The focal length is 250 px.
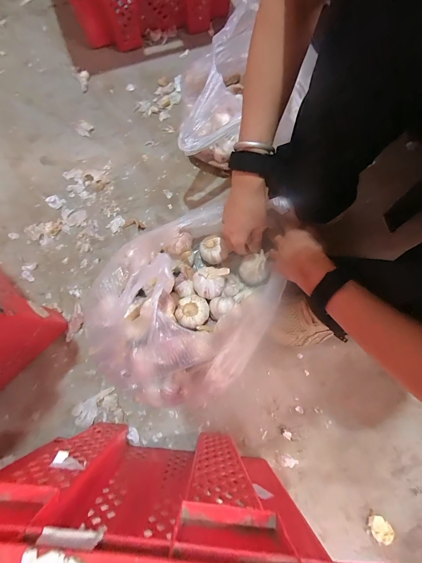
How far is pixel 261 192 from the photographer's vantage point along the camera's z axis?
0.353 m

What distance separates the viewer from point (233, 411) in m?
0.473

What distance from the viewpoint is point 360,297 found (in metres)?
0.278

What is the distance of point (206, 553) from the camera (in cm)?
15.2

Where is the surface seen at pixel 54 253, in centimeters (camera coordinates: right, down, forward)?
(-32.9, -5.8, 52.9)

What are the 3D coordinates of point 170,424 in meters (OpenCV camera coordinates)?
(-0.073, 0.262, 0.461)

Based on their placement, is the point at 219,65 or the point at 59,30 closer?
the point at 219,65

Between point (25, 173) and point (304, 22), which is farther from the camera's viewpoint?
point (25, 173)

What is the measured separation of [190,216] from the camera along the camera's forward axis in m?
0.449

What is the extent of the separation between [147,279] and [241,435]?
0.347 m

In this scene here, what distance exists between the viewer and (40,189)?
0.561 m

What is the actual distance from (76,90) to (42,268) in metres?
0.455

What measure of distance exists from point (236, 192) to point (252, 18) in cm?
36.8

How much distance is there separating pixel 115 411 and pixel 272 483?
0.936 ft

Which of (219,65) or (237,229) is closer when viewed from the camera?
(237,229)

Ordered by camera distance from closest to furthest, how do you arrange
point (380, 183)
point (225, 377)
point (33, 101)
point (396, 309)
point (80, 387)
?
point (396, 309), point (225, 377), point (80, 387), point (380, 183), point (33, 101)

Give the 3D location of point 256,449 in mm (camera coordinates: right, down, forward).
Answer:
(85, 311, 466)

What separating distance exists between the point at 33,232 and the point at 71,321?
0.217 metres

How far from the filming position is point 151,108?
0.607 meters

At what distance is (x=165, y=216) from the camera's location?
21.77 inches

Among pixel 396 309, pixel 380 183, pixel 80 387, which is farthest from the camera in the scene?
pixel 380 183

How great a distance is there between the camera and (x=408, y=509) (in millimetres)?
481

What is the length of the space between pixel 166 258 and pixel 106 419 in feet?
1.102
